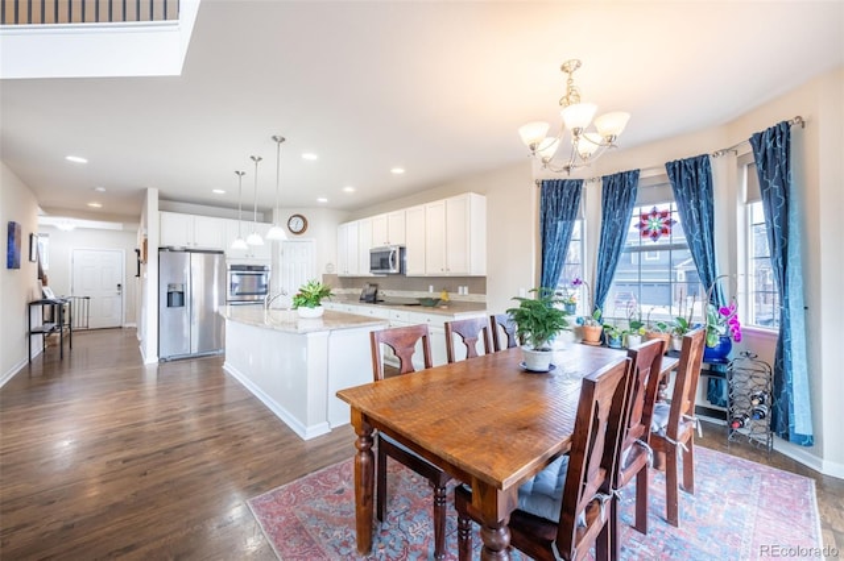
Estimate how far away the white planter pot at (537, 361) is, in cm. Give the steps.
Edge pixels: (522, 358), (552, 358)
Actual size ≈ 16.3 cm
Size in pixels = 552 − 522 = 30 px
Focal length ≈ 340 px
Depth = focal length × actual size / size in pixels = 340 × 16.3 / 30 = 184.7 cm
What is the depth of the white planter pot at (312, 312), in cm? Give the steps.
Edge pixels: (296, 312), (324, 311)
Actual size ≈ 26.7 cm
Size in pixels = √((324 − 296)² + (312 − 311)²) = 28 px
Depth = focal length × actual size / size in pixels = 340 × 26.7 / 28 = 324.2 cm
